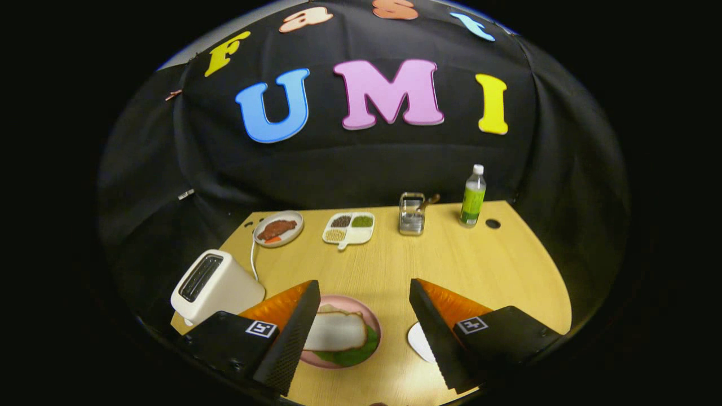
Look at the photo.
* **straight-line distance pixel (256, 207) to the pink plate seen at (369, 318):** 79.5 cm
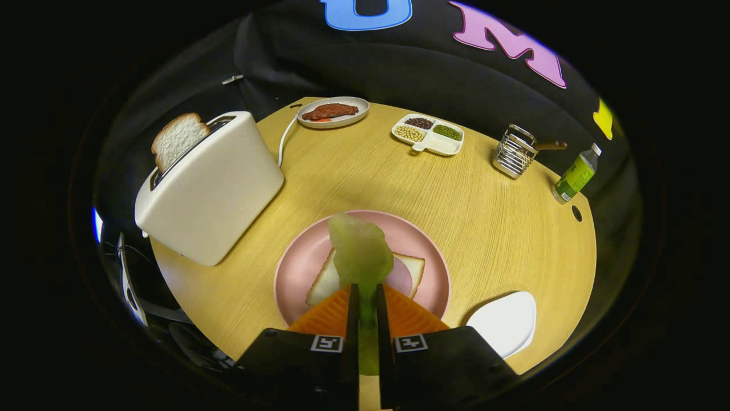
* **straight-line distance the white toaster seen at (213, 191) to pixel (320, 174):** 18.1 cm
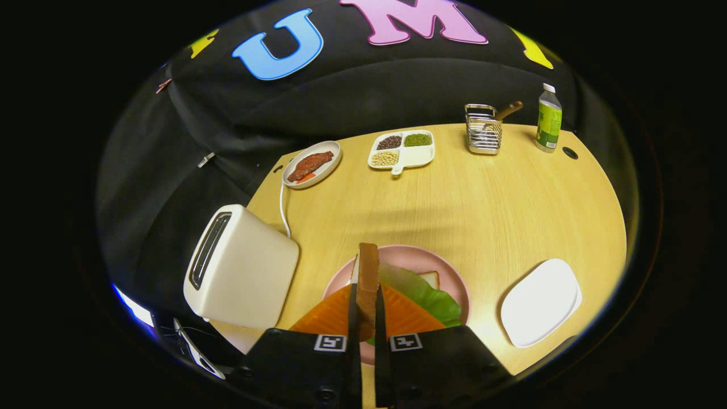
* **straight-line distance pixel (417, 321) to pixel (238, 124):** 92.5 cm
